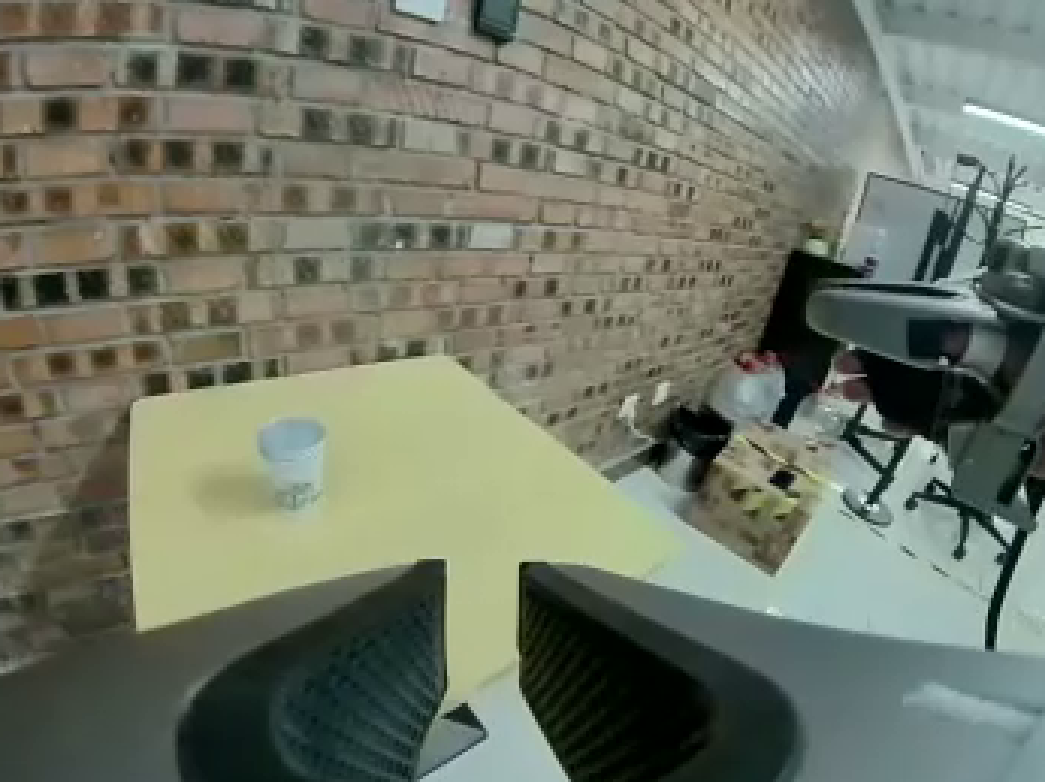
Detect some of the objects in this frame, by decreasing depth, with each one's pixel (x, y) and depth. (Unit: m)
- clear plastic bottle: [816, 424], 2.001 m
- clear plastic bag: [750, 387], 1.933 m
- black trash bin: [699, 436], 1.763 m
- cardboard box: [735, 505], 1.471 m
- white paper cup: [291, 451], 0.513 m

